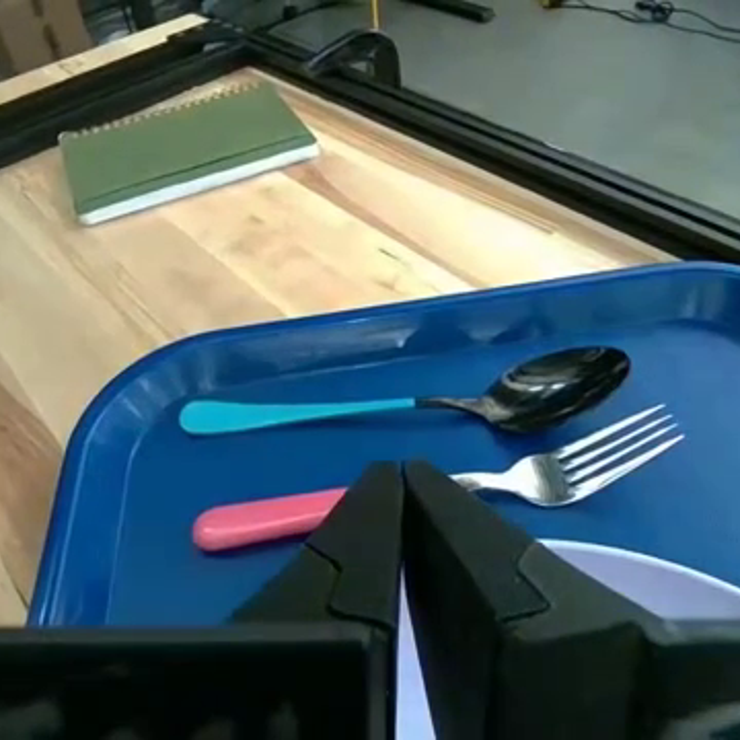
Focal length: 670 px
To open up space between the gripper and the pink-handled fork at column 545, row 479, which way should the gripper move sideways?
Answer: Left.
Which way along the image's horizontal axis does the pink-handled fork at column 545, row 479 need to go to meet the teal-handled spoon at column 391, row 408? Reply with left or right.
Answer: Left.
